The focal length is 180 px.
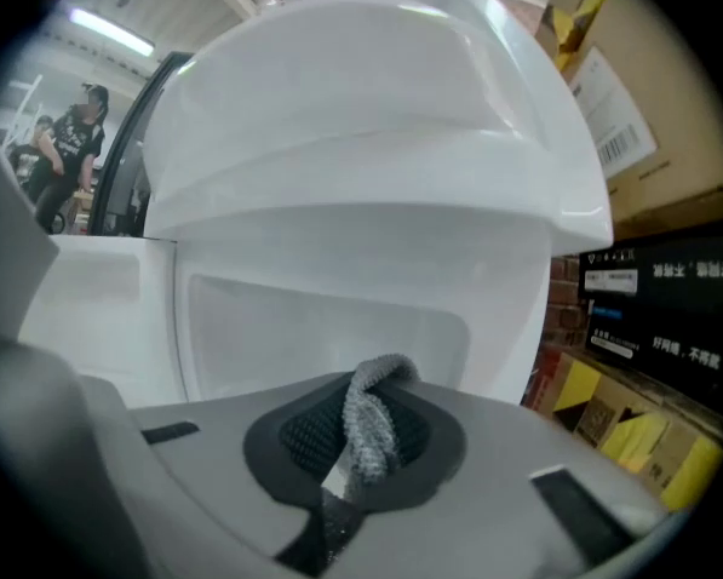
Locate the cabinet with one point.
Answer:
(322,326)

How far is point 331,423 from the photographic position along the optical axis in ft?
0.244

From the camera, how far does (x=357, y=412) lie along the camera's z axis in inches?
3.11

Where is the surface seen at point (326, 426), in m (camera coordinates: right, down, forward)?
(-0.016, 0.062, 0.071)

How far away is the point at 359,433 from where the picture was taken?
0.242 feet

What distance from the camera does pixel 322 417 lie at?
7.0 cm

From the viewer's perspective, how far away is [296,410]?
6.2 centimetres

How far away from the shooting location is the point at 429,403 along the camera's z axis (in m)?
0.066

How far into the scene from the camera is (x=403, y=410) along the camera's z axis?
68mm

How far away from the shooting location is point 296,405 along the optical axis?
6.5cm
